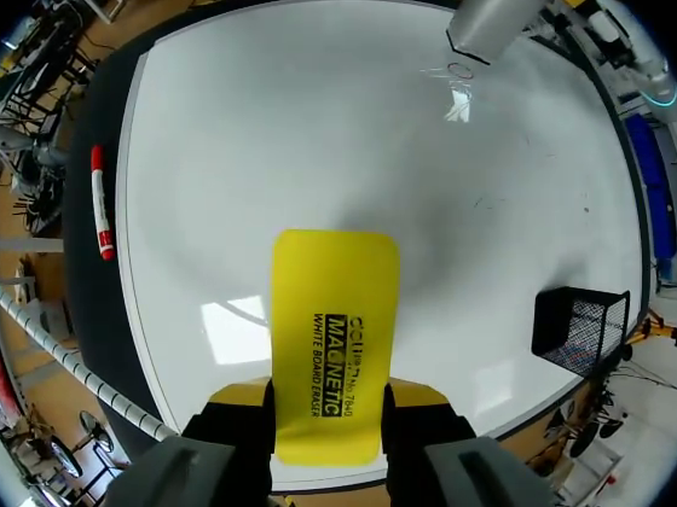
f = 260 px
| closer to viewer pixel column 201, row 226 vs pixel column 316, row 456 | Pixel column 316, row 456. |
| eraser position in the image | column 335, row 339 |
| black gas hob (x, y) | No black gas hob in this image. |
